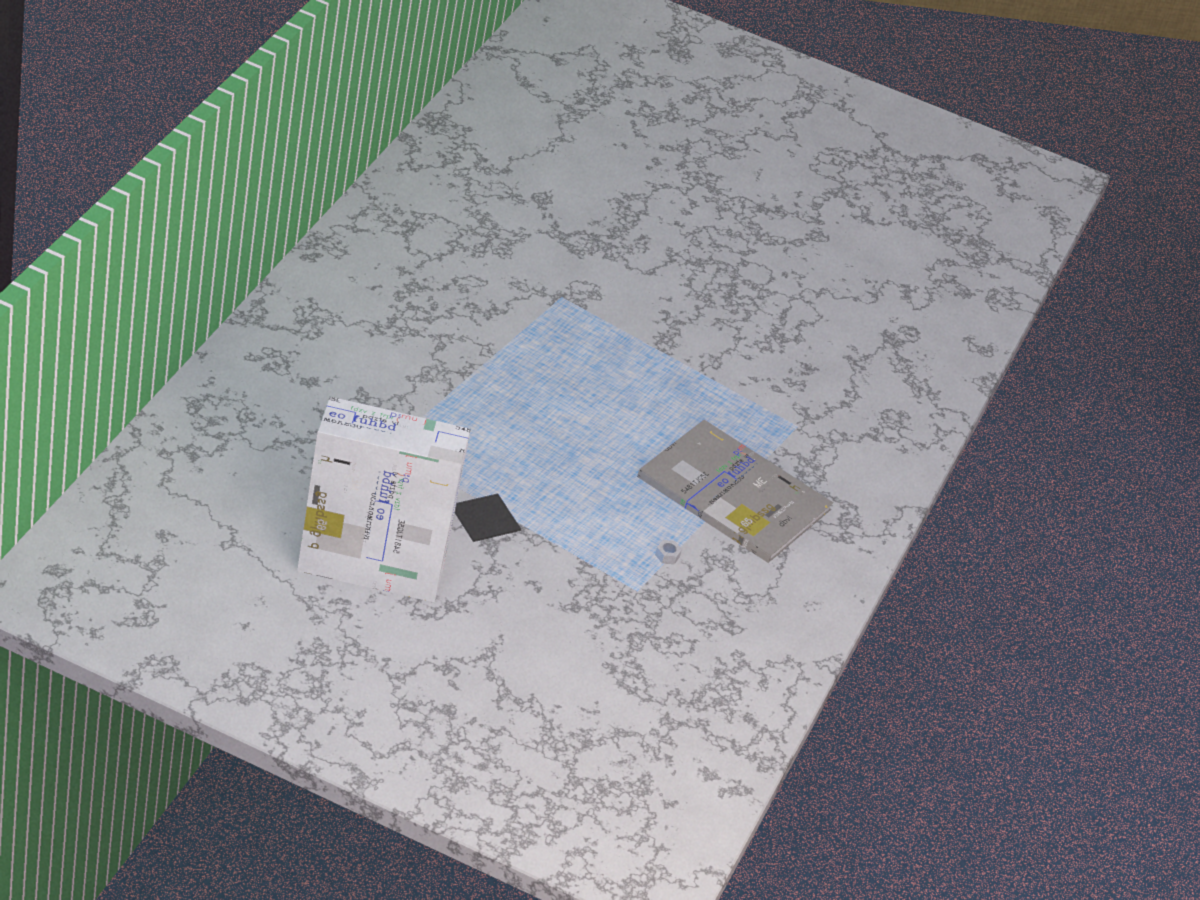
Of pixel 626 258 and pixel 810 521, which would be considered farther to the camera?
pixel 626 258

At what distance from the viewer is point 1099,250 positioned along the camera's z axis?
5.47 meters

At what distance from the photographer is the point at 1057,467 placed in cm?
497.0

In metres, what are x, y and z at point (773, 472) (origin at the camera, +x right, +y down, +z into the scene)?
(0.209, 0.027, 3.423)

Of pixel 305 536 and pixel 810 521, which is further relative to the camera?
pixel 810 521

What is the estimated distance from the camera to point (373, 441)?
3.04m

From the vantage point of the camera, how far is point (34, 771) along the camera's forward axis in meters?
3.49

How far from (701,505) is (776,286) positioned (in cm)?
46.6

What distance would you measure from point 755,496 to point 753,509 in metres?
0.02

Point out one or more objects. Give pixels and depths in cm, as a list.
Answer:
- tile [486,517]: 329.1 cm
- book [735,490]: 338.7 cm

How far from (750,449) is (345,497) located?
22.89 inches

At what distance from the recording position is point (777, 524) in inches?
132.11

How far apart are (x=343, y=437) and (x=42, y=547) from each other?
1.232ft

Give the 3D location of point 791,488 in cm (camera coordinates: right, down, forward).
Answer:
(23.0, 4.6, 340.7)

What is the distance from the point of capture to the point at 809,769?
434.0 cm

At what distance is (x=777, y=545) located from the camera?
3.33 m

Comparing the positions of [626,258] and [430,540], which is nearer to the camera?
[430,540]

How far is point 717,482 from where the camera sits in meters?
3.39
